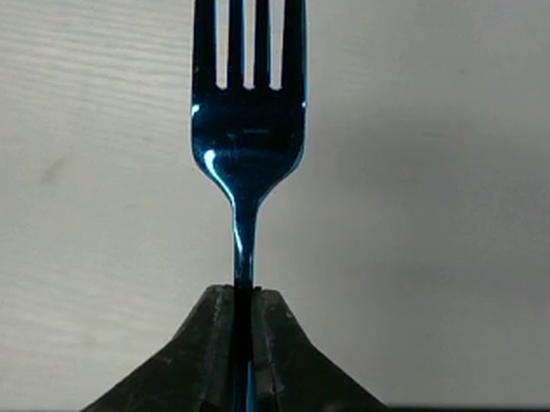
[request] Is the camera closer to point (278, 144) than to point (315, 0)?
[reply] Yes
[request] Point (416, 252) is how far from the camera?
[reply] Approx. 25.8 cm
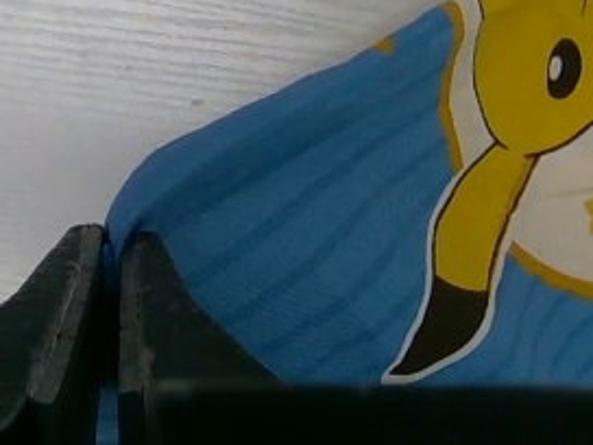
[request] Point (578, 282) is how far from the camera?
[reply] Approx. 30.4 cm
